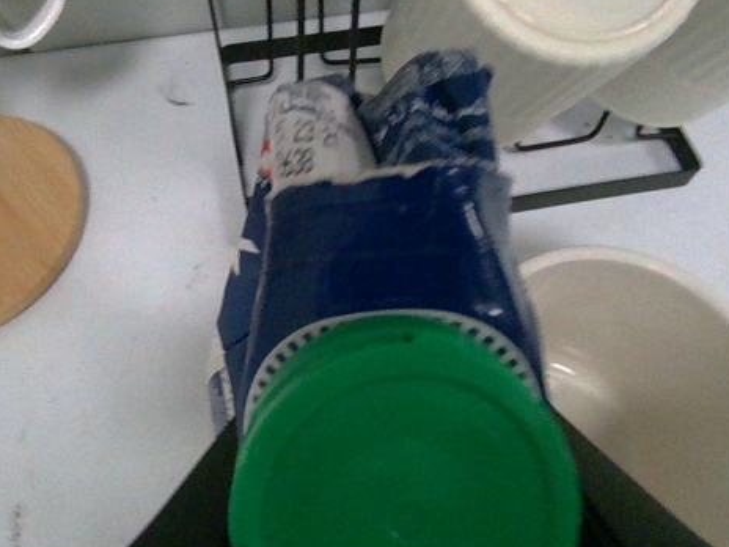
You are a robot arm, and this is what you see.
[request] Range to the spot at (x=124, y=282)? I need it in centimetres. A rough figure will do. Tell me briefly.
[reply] The spot at (x=124, y=282) sits 28 cm from the camera.
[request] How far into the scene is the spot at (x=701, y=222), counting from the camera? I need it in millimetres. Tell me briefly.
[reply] Seen from the camera, the spot at (x=701, y=222) lies at a depth of 316 mm.
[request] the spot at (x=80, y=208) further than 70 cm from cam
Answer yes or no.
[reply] no
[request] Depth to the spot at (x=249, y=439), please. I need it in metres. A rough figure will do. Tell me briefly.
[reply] The z-distance from the camera to the spot at (x=249, y=439) is 0.06 m.
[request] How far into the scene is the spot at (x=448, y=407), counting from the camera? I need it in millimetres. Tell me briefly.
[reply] The spot at (x=448, y=407) has a depth from the camera of 60 mm.
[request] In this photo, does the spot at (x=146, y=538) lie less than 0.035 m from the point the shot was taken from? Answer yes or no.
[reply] no
